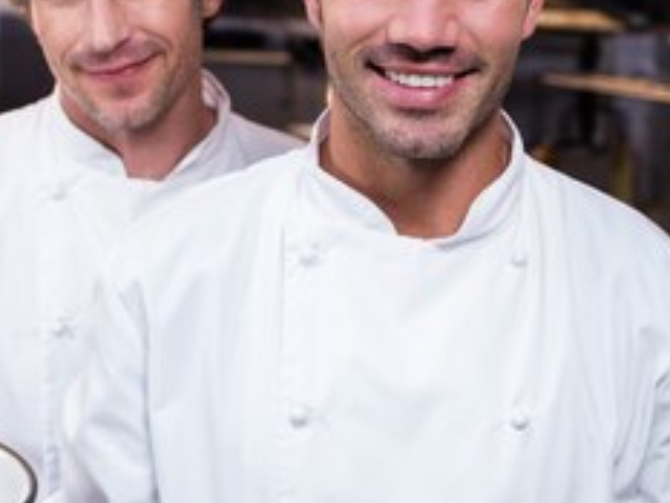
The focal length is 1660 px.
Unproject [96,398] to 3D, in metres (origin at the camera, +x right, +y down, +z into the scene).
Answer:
(-0.23, 0.14, 1.61)

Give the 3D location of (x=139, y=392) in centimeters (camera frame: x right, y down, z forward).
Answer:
(-19, 13, 159)

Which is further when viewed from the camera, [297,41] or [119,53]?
[297,41]

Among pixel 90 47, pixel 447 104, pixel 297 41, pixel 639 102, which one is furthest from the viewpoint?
pixel 297 41

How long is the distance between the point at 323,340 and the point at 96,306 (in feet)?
0.82

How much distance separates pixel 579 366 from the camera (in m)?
1.53

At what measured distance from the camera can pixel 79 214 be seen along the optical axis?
6.61 feet

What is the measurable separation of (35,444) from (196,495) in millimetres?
493

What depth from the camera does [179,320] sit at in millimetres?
1576

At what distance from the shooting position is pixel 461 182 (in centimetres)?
155

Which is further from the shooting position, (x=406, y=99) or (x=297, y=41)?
(x=297, y=41)

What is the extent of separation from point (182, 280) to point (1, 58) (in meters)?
8.52

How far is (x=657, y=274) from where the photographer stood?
5.23ft

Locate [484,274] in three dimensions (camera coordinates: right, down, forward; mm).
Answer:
(139, 21, 1539)

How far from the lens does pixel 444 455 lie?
59.1 inches

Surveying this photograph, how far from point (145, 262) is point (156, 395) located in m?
0.13

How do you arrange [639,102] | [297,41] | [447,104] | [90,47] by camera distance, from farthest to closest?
[297,41], [639,102], [90,47], [447,104]

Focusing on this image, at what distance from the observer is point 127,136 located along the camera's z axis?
2.03 meters

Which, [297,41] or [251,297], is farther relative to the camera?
[297,41]

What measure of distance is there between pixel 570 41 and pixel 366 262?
12.2 ft

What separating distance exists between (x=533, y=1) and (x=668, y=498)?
0.49 meters

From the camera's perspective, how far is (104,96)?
1955 millimetres

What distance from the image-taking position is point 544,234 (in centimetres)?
158
